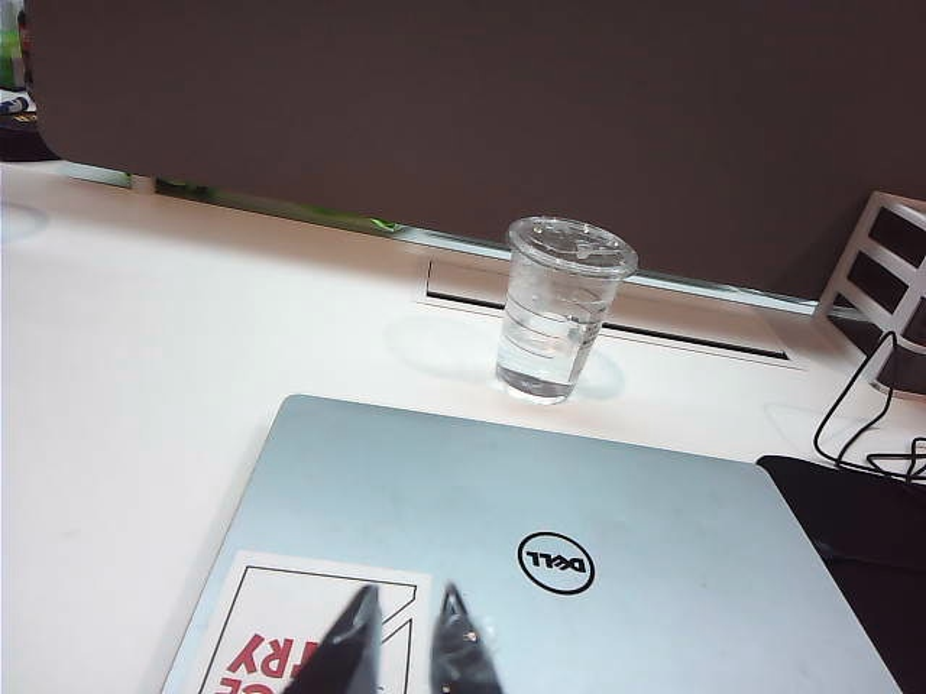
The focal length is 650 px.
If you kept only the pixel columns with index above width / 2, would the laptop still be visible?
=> yes
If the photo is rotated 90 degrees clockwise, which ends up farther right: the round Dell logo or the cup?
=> the cup
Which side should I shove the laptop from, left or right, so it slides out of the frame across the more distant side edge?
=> right
